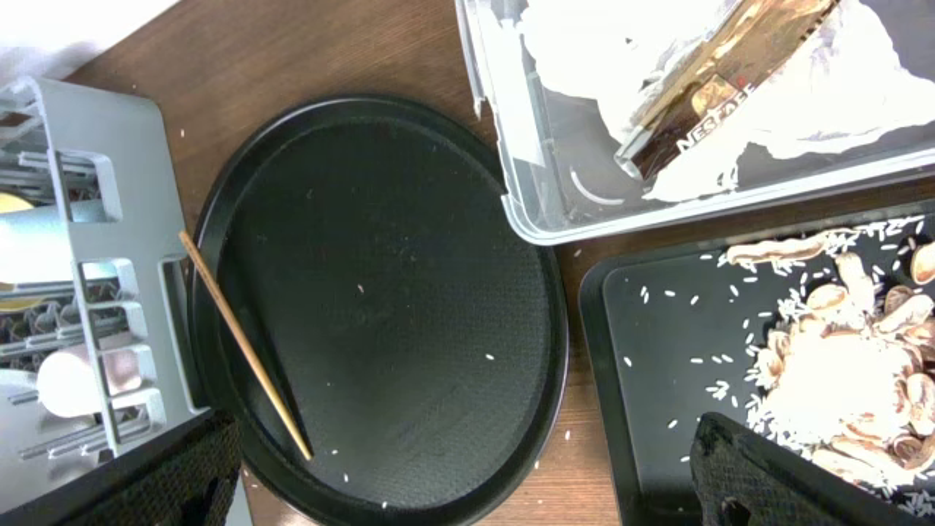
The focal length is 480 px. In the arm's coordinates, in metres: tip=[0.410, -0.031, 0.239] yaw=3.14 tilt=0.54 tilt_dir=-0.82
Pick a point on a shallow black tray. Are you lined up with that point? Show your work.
Shallow black tray: pixel (663, 330)
Spot straight below the gripper: (601, 301)
Gap right in the image ≈ 0.039 m
Gap up in the image ≈ -0.017 m
Image right, in the arm's axes = (cos(yaw), sin(yaw)) = (cos(3.14), sin(3.14)) = (-1.000, 0.002)
Image up, in the arm's axes = (-sin(yaw), cos(yaw)) = (-0.002, -1.000)
Move = gap right × image right + gap up × image up = 0.039 × (-1.000, 0.002) + (-0.017) × (-0.002, -1.000) = (-0.039, 0.017) m
Target = tip + move = (0.410, -0.031) + (-0.039, 0.017) = (0.371, -0.014) m
Length of the move = √((-0.039)² + 0.017²) = 0.043 m
Lined up (within 0.02 m)? 0.043 ≥ 0.02, so no
